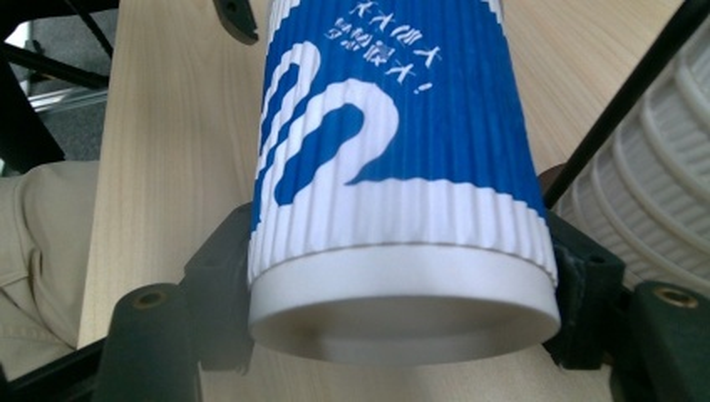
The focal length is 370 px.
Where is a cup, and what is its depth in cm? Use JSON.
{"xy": [402, 272], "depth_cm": 5.3}
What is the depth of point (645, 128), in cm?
11.0
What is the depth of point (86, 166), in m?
0.318
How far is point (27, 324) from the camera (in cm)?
25.3
